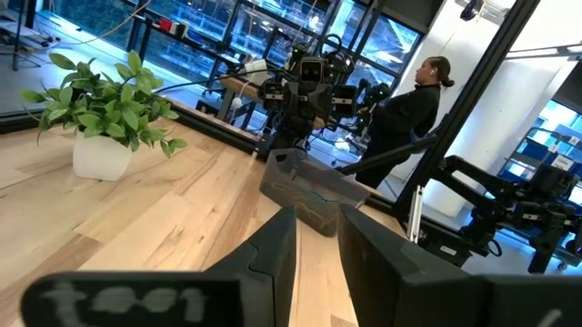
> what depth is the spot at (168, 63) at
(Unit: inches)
I'd estimate 141.1 in.
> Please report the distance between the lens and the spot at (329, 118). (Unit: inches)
23.4 in, roughly.
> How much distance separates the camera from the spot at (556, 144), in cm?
Close to 341.4 cm.
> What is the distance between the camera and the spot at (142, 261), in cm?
That's 31.0 cm.
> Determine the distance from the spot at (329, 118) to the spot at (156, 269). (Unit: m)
roughly 0.413 m
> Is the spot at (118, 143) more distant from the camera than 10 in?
yes
